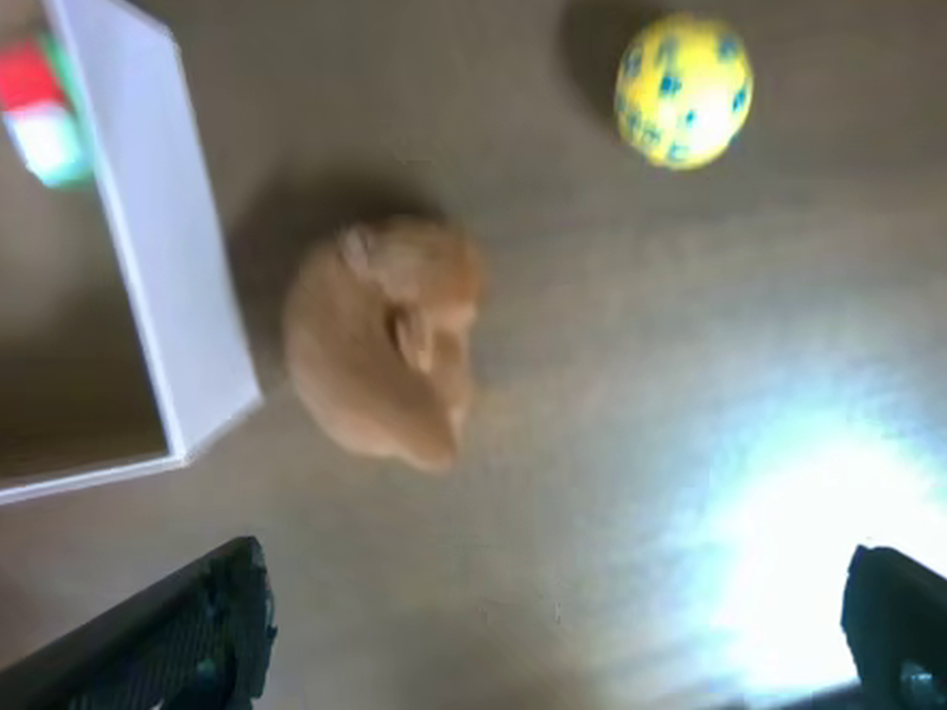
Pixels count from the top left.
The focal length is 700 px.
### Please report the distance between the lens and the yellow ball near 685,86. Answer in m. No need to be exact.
0.31m

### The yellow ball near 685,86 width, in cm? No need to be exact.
6cm

